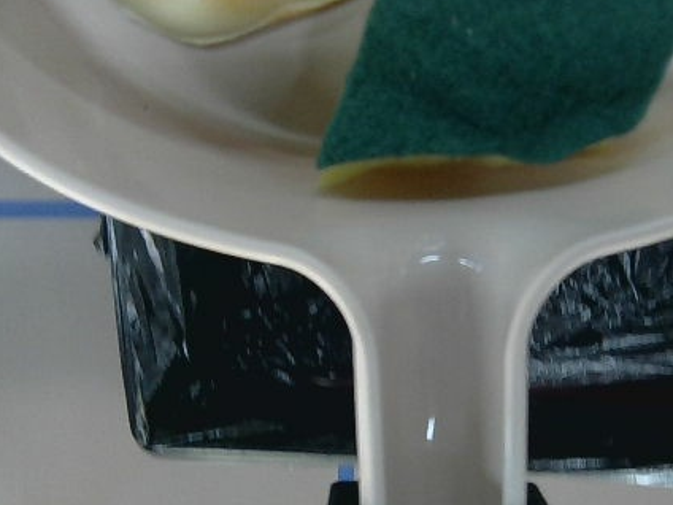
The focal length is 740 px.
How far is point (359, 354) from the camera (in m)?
0.134
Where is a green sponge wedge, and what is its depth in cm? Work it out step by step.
Pixel: (527, 73)
Edges: (346, 85), (657, 85)
Size in pixels = 657 - 346 = 311 px
Actual size ~ 6.5 cm
Depth = focal length * actual size / size in pixels = 740 * 6.5 / 311 = 15.5 cm
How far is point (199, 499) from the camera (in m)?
0.458
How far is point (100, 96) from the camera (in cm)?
16.0
